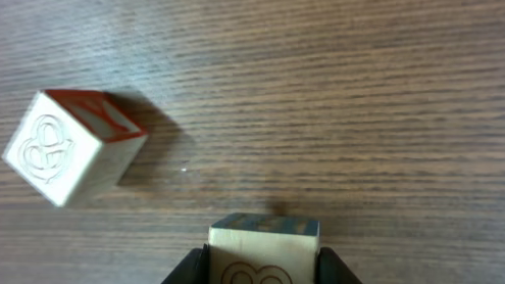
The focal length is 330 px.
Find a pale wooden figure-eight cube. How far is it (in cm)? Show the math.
Pixel: (78, 141)
Edge pixels: (30, 106), (116, 181)
Size in the image = sqrt((116 - 30)^2 + (181 - 106)^2) = 114 px
Actual size ≈ 4.1 cm
Depth = focal length * actual size / size in the image = 330 * 4.1 / 114 = 11.9 cm
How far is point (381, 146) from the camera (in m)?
0.119
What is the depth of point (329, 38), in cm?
11.8
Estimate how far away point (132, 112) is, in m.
0.137
